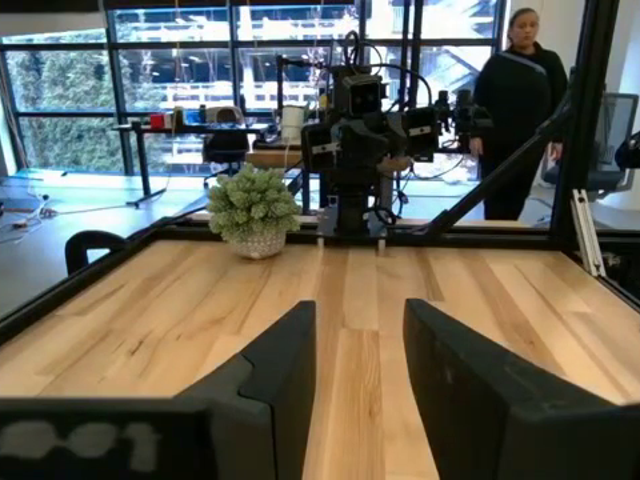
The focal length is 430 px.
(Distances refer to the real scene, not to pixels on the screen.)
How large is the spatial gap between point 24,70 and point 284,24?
2.719 metres

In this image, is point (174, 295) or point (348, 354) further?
point (174, 295)

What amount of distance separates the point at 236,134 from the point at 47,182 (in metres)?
2.562

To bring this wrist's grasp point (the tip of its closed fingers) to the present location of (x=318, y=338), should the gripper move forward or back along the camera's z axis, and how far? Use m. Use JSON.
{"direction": "forward", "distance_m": 0.369}

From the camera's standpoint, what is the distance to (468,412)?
2.78 inches

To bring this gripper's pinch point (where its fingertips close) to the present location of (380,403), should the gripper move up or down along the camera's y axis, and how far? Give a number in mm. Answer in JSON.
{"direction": "down", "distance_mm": 122}

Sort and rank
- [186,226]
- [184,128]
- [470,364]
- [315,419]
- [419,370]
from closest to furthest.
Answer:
[470,364] → [419,370] → [315,419] → [186,226] → [184,128]

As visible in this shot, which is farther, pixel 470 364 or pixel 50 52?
pixel 50 52

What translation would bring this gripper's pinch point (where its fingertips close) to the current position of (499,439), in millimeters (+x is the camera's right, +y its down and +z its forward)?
(15, 9, -48)

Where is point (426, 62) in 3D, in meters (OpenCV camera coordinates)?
(0.956, -1.604, 3.888)

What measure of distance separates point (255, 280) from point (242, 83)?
3801mm

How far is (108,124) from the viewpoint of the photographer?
4407 millimetres

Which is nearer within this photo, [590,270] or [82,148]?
[590,270]

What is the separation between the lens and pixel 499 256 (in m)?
0.726

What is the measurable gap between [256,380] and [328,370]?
1.215 feet

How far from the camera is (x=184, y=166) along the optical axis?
14.132 feet

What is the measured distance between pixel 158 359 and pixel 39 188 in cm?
532.4

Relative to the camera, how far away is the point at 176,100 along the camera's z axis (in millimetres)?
4207

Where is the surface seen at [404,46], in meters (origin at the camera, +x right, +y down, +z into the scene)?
(0.722, -1.654, 3.680)

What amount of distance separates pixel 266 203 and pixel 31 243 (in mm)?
3587

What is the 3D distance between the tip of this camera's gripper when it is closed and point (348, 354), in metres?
0.354

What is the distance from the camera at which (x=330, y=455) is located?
0.319 metres

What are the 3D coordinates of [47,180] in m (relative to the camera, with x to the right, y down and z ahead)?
(-2.936, -0.637, 4.646)

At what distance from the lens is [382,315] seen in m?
0.530

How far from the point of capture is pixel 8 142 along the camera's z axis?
4489 mm

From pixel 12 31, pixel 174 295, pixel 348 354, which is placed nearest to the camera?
pixel 348 354

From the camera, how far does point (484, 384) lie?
0.065 meters
